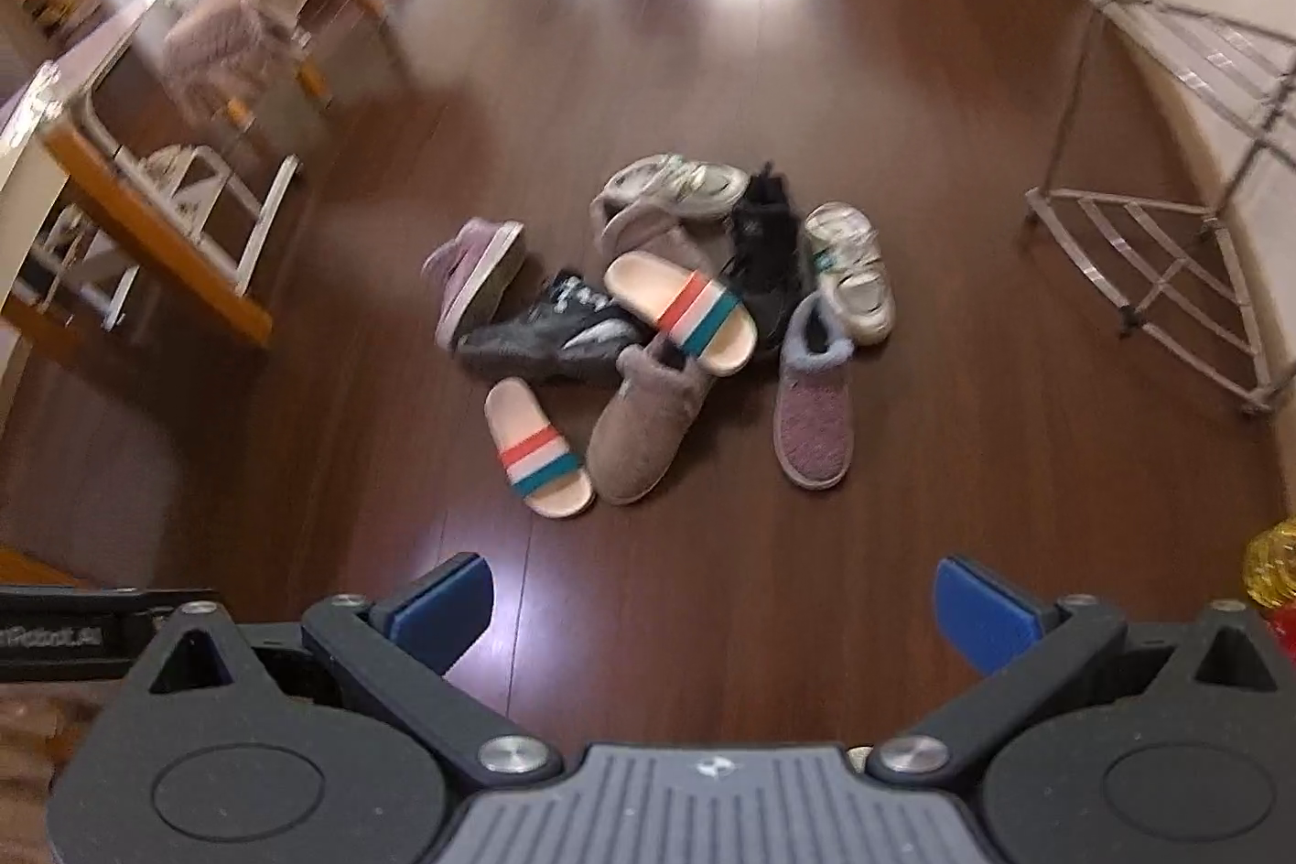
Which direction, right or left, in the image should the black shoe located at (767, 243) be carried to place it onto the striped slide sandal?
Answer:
left
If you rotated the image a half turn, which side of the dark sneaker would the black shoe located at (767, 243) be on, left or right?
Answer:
left
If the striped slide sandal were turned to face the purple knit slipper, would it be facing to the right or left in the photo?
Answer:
right
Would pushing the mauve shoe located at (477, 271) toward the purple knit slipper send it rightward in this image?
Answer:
yes
